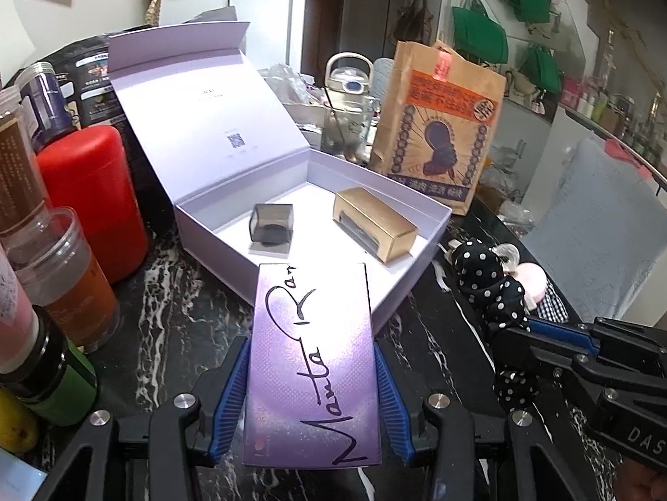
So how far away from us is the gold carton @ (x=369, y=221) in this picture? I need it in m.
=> Looks like 0.314m.
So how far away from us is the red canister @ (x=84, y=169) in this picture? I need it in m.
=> Looks like 0.186m.
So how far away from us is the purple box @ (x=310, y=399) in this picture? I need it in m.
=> Looks like 0.100m.
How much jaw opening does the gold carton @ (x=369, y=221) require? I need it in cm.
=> Best guess: 5.6cm.
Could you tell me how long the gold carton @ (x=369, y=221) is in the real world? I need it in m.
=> About 0.107m.
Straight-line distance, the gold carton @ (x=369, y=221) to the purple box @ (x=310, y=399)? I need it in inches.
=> I'd say 9.6in.
